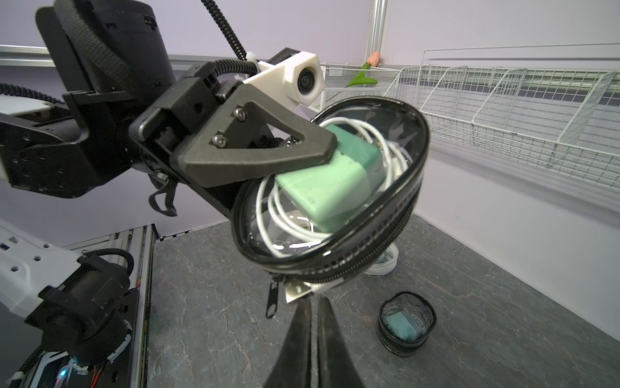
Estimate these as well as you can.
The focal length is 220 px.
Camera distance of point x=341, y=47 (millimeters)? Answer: 680
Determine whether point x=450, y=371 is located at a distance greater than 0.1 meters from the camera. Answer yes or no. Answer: Yes
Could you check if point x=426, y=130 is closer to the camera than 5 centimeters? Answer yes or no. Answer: No
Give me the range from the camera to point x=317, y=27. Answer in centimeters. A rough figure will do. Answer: 62
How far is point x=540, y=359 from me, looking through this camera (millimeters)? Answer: 356
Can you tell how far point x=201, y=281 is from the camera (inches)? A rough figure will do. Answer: 18
